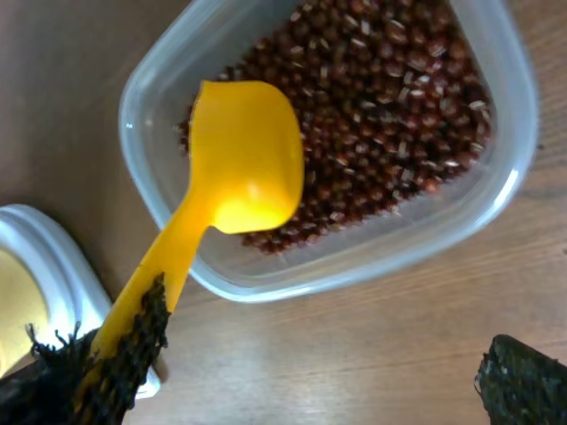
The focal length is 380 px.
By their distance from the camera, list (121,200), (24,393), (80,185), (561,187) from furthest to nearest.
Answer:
(80,185) > (121,200) > (561,187) > (24,393)

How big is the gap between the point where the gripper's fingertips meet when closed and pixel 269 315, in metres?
0.188

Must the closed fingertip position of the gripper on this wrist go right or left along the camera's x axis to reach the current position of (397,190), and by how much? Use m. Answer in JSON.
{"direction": "right", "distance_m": 0.045}

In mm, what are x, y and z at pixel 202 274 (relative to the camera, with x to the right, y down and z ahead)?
(-39, 30, 188)

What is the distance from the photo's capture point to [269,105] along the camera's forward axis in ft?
0.535

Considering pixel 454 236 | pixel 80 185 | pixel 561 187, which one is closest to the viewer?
pixel 454 236

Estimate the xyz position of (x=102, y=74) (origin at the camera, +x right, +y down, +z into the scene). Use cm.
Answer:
(-13.2, -10.1, 28.6)

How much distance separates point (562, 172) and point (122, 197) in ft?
0.978

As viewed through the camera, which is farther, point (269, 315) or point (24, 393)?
point (269, 315)

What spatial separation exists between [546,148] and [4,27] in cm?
40.1

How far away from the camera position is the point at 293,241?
0.195 meters

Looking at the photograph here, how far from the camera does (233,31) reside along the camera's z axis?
15.3 centimetres

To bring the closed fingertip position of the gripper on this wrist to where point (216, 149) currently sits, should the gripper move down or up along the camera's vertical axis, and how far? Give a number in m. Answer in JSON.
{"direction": "up", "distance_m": 0.060}

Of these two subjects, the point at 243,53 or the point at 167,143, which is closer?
the point at 243,53

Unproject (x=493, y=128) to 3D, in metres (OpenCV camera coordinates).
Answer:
(0.076, -0.030, 0.133)

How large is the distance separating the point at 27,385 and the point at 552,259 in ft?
0.669

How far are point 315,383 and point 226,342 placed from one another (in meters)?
0.080

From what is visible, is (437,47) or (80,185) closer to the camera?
(437,47)

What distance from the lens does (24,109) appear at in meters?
0.346

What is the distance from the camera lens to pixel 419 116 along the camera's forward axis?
150 mm

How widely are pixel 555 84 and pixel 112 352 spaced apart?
0.189 metres

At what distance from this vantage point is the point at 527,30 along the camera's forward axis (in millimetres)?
154

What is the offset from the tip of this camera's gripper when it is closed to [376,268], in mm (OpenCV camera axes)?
(30, -13, 51)

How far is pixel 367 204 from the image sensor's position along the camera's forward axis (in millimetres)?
174

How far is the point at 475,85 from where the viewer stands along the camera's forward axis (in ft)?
0.438

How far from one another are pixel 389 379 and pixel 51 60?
345mm

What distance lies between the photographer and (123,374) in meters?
0.095
